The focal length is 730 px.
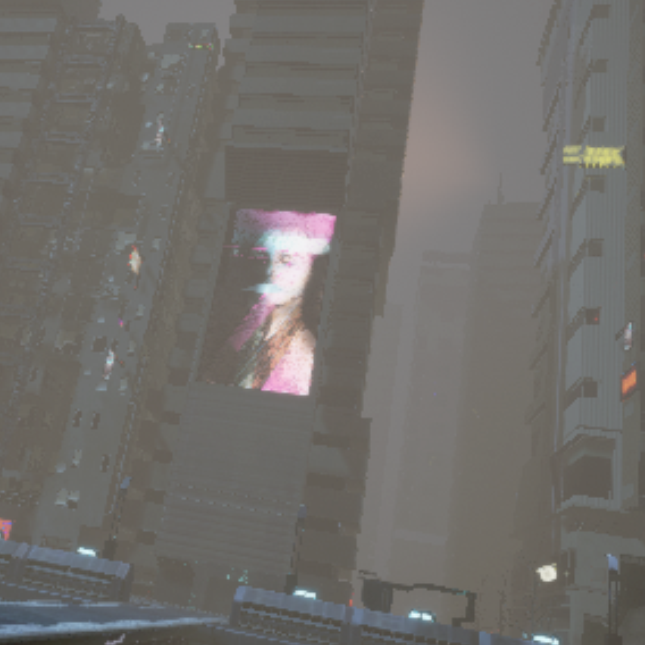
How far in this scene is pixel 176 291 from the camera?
221 ft

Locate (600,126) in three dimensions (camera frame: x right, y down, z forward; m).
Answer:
(23.35, -16.84, 68.02)

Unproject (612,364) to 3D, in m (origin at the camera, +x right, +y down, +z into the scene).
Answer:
(21.66, 3.37, 59.76)

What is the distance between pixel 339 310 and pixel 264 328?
1852 cm

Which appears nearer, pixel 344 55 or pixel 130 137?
pixel 344 55

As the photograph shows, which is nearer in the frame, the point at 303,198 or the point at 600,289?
the point at 303,198

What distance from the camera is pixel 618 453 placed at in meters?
57.2

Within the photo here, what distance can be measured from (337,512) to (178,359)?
54.7ft

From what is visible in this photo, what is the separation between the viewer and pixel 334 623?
35.7 meters

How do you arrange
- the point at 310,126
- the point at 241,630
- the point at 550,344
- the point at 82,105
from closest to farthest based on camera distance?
the point at 241,630 < the point at 310,126 < the point at 82,105 < the point at 550,344

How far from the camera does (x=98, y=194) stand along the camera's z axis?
6016cm

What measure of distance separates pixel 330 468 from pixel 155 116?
110 ft

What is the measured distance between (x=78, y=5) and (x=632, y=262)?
53.4 metres

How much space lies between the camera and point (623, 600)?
39755mm

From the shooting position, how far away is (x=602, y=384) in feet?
194

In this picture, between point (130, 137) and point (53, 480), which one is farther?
point (130, 137)

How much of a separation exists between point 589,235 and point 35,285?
45.7 m

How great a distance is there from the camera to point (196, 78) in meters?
63.6

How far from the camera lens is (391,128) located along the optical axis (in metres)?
63.7

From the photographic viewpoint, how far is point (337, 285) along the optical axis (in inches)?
2277

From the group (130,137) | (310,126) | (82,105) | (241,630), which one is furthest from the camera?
(130,137)

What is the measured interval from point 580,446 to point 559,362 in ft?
32.7

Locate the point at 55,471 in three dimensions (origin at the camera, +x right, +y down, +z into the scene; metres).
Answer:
(-19.91, 11.05, 51.16)
